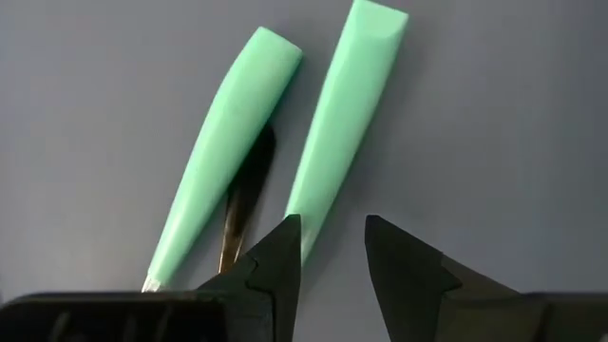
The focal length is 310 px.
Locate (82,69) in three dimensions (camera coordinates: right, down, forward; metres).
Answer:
(-0.094, -0.044, 0.128)

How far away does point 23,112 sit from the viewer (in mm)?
137

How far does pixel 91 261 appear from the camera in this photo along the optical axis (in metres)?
0.150

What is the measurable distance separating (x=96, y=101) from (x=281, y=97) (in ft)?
0.268

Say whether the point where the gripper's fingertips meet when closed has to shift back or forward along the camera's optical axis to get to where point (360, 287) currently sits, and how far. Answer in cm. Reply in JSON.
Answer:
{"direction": "forward", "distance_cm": 2.0}

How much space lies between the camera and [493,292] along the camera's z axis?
0.057 m

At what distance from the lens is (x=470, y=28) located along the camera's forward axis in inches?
4.02

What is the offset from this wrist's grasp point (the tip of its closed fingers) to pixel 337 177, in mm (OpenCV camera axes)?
(1, -18, 3)

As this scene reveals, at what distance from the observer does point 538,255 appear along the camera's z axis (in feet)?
0.377

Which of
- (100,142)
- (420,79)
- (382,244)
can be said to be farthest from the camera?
(100,142)

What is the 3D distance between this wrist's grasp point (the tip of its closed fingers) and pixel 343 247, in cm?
2.1

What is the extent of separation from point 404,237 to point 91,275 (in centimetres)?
15.3

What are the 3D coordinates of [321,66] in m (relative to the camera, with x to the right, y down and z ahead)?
(0.005, -0.039, 0.113)

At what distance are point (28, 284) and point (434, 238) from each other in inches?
7.94

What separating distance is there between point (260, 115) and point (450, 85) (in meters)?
0.068

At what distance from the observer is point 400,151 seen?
11.5cm

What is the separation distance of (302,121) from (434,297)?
0.078 meters

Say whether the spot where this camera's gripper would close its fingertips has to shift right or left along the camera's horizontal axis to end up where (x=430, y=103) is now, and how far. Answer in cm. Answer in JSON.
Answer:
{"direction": "right", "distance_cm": 3.4}

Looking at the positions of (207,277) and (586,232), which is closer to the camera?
(586,232)

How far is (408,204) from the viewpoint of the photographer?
0.119 meters

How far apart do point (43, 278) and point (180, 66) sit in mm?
134

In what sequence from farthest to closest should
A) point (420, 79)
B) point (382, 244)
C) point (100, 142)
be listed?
1. point (100, 142)
2. point (420, 79)
3. point (382, 244)

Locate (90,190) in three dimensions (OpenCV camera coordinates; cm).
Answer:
(-10.0, 0.7, 14.1)

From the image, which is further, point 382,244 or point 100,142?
point 100,142

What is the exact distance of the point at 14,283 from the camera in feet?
0.527

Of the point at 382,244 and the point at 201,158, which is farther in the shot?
the point at 201,158

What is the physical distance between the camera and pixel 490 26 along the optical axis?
101 millimetres
